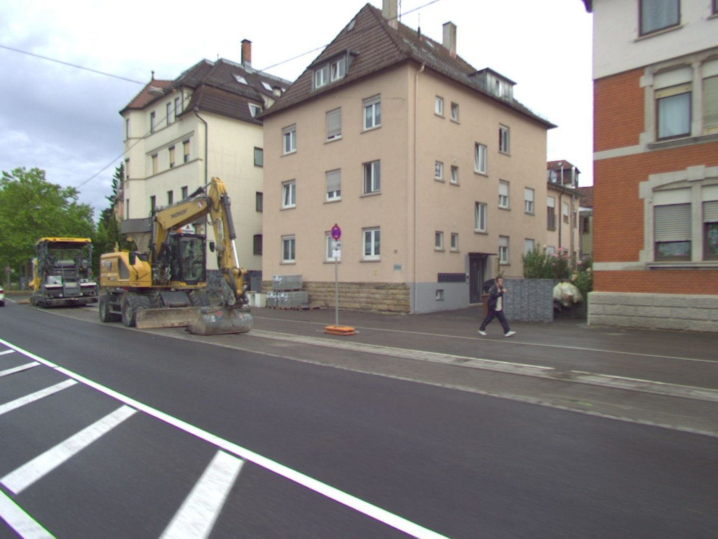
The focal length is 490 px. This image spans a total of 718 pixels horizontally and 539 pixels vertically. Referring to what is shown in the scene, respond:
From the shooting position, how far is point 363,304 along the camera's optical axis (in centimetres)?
2111

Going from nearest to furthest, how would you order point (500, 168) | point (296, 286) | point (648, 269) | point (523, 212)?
point (648, 269)
point (296, 286)
point (500, 168)
point (523, 212)

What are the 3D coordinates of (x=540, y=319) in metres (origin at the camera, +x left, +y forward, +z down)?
(-5.77, 15.75, 1.55)

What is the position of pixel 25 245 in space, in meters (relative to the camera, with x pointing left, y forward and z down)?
(34.29, 49.15, -2.37)

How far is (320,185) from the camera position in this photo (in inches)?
920

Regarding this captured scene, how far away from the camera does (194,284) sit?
17196 millimetres

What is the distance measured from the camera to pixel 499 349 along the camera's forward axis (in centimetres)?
1144

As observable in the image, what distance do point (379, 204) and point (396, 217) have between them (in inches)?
43.4

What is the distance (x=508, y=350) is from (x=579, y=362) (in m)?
1.82

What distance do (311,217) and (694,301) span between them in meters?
15.8

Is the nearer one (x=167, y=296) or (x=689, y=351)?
(x=689, y=351)

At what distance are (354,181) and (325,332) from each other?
8354 millimetres

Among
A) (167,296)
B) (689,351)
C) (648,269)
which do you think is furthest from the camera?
(167,296)

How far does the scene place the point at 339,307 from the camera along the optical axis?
873 inches

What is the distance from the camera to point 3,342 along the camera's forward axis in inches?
518

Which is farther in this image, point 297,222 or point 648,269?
point 297,222

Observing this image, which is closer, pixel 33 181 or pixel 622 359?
pixel 622 359

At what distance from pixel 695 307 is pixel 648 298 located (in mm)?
1096

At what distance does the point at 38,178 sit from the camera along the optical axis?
51958mm

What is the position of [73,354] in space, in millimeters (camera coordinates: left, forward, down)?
(6530, 10985, 1883)

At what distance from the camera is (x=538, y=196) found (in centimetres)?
2788

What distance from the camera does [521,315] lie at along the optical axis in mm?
16248

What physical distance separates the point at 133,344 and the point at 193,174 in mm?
22347
